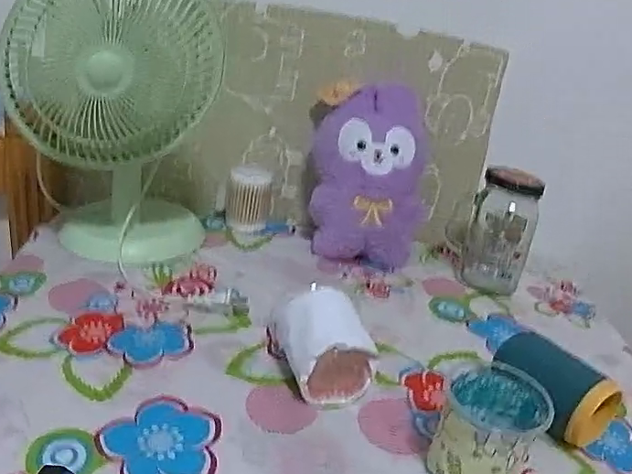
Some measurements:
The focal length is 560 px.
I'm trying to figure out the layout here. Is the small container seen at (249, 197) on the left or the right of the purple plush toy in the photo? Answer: Left
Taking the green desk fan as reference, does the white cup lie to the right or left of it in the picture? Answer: Right
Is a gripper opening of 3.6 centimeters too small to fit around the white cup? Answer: Yes
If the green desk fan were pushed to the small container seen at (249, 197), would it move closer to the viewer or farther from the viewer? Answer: Farther
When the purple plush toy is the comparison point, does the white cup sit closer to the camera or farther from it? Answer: Closer
